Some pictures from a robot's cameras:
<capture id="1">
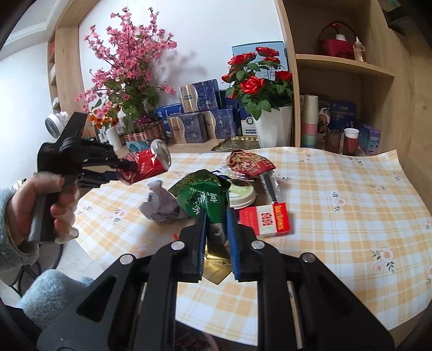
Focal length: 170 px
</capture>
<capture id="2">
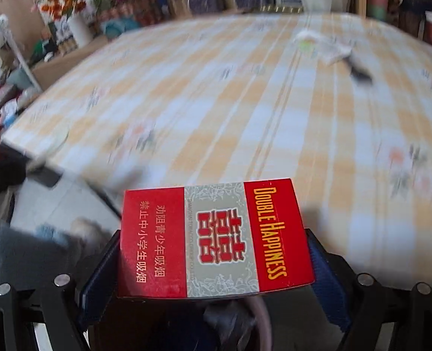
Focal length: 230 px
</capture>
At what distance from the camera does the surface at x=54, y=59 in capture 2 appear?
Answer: 1083 millimeters
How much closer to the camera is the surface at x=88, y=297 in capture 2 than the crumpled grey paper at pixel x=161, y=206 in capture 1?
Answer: 273 millimeters
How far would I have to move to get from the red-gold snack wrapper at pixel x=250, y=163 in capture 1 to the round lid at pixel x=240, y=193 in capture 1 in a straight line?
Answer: 85 millimeters
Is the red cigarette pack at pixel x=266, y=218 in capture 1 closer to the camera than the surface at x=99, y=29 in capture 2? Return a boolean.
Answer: True
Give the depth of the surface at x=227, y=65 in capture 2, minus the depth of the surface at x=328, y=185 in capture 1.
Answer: -56 millimeters
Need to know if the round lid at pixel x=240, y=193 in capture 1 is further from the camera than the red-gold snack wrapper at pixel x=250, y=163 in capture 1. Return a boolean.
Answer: False
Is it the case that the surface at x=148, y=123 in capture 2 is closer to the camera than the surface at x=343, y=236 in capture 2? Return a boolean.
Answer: False
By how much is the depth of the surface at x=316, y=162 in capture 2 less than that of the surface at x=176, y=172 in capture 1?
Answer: 393 millimeters
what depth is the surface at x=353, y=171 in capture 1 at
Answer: 391 millimeters
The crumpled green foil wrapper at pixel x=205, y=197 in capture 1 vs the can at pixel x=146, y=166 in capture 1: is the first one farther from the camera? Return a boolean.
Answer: False
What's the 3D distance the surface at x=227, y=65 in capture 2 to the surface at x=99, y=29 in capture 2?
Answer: 1233 millimeters
